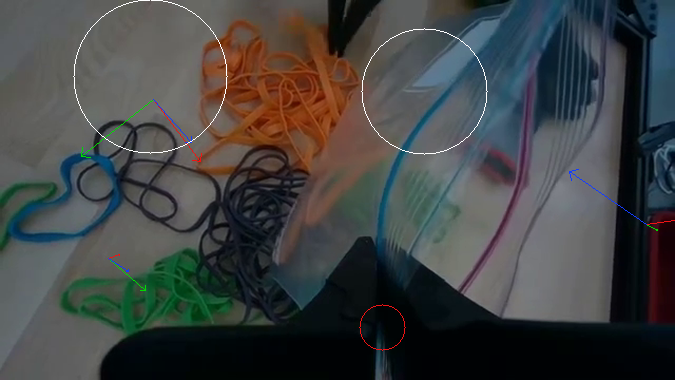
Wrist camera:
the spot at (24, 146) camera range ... 21.3 centimetres
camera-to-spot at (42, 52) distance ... 22.8 centimetres
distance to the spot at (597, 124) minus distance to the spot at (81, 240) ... 20.7 centimetres
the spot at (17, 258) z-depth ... 20.0 centimetres
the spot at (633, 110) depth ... 43.5 centimetres
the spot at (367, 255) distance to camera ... 8.5 centimetres
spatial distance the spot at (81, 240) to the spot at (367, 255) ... 21.3 centimetres
